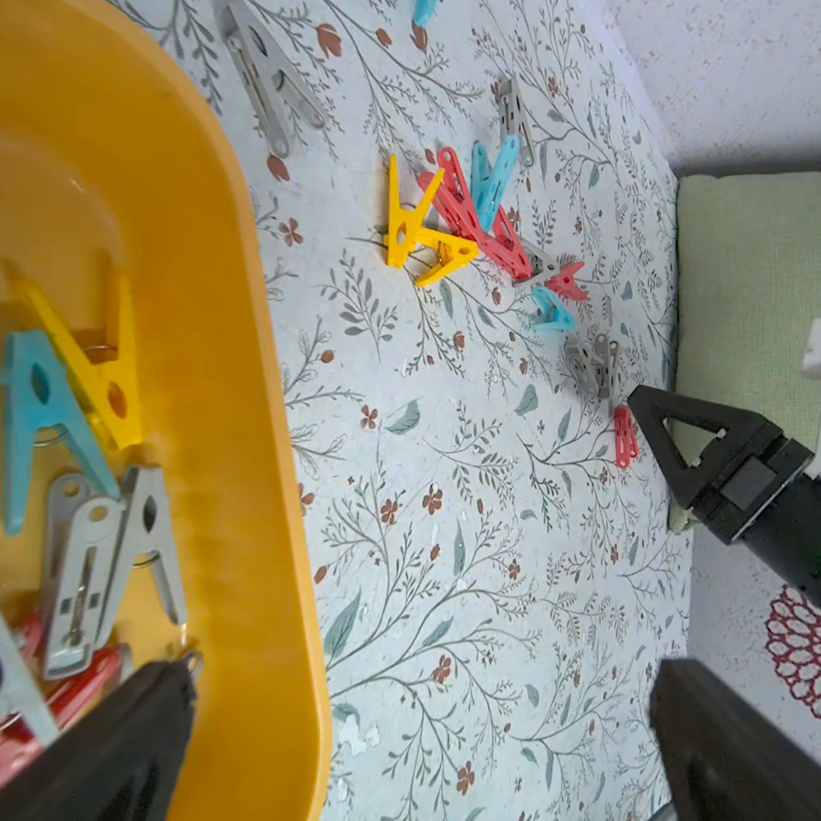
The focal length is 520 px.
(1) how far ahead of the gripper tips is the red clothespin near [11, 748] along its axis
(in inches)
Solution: ~1.1 in
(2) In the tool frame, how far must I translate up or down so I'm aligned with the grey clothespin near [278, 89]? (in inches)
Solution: 3.9 in up
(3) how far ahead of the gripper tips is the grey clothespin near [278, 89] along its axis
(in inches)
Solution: ~7.9 in
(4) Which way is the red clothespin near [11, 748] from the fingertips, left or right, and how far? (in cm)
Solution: 12.2 cm left
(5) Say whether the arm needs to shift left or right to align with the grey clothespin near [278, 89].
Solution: left
